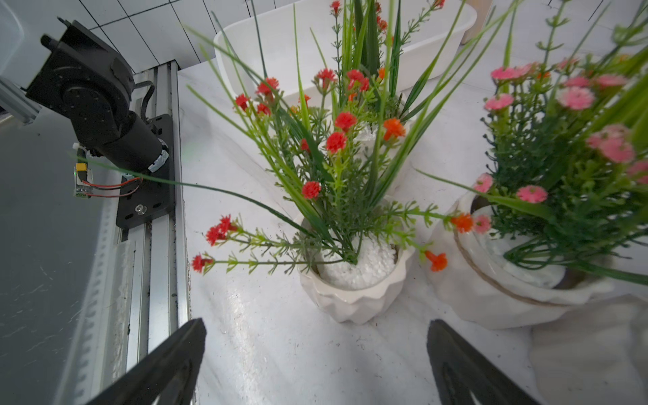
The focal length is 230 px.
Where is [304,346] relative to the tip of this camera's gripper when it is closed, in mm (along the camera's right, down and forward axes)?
(-9, 65, 99)

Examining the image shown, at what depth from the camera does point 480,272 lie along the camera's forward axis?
0.471ft

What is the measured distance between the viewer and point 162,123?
37.6 centimetres

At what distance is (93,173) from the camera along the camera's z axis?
338mm

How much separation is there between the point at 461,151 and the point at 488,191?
0.176 m

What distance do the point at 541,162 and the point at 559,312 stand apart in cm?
8.9

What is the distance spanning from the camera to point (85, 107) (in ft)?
0.730

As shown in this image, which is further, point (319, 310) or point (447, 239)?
point (319, 310)

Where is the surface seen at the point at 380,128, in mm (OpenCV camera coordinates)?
(31, -32, 106)

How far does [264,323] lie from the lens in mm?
208

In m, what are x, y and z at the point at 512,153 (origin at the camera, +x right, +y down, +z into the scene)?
(0.103, -0.024, 0.117)

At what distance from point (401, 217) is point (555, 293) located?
9.6 centimetres

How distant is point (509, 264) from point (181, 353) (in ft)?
0.595

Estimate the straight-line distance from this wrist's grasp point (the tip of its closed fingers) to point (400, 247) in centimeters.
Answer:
8.3

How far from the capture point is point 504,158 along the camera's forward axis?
0.399 ft

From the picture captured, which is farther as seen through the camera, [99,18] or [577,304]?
[99,18]

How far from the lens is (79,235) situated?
0.288 metres

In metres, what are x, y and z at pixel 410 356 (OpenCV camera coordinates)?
(0.076, 0.115, 0.181)

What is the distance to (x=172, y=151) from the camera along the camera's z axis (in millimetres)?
340

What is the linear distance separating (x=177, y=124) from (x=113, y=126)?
14.8 centimetres

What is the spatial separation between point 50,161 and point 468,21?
2.175 feet

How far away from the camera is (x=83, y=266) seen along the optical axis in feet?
0.863

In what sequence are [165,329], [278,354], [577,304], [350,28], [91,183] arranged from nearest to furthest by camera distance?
1. [577,304]
2. [350,28]
3. [278,354]
4. [165,329]
5. [91,183]

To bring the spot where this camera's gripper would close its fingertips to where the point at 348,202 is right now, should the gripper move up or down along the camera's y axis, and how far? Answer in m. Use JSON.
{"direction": "up", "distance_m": 0.050}

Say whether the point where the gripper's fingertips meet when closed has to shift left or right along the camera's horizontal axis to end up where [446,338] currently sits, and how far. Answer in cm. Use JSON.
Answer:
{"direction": "right", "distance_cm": 4.8}

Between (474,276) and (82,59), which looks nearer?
(474,276)

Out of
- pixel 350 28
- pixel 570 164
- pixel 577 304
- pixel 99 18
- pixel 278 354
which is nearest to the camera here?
pixel 570 164
